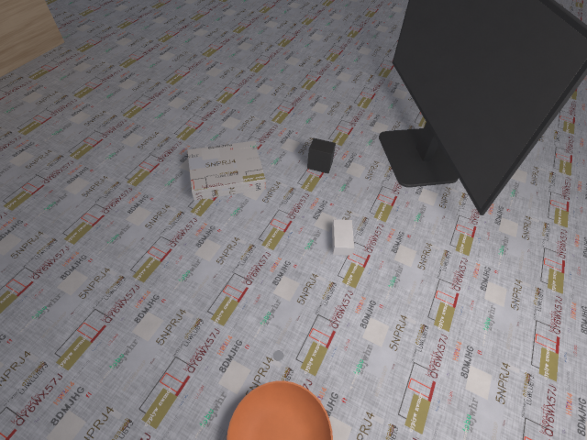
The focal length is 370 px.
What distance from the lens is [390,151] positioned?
1029 mm

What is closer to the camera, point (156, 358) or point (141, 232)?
point (156, 358)

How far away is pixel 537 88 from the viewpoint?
0.59 meters

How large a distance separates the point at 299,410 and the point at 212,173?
0.57 meters

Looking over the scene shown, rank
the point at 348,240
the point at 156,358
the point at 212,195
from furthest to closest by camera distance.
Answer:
the point at 212,195 → the point at 348,240 → the point at 156,358

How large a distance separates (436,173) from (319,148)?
32.5 cm

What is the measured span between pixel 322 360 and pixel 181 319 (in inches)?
11.36

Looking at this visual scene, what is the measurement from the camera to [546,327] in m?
0.74

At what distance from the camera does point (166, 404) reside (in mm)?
635

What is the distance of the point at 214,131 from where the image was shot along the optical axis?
3.513 ft

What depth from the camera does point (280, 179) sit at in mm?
965

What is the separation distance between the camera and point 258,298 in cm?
76.0

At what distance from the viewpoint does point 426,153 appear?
3.240ft

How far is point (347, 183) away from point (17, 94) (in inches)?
41.84

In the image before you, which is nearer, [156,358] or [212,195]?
[156,358]

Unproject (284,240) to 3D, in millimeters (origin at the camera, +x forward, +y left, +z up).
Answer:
(848, 20, -48)

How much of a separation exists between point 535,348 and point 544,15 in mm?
594

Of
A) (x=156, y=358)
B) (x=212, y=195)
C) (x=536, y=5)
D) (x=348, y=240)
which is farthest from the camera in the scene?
(x=212, y=195)

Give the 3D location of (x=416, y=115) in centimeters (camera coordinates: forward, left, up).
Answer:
(114.7, -38.7, 32.7)

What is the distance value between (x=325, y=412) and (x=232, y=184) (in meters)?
0.54

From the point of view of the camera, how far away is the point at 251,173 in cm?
92.1

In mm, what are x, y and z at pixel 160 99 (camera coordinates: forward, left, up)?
(1154, 419, 381)

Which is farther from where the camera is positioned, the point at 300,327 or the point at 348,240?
the point at 348,240
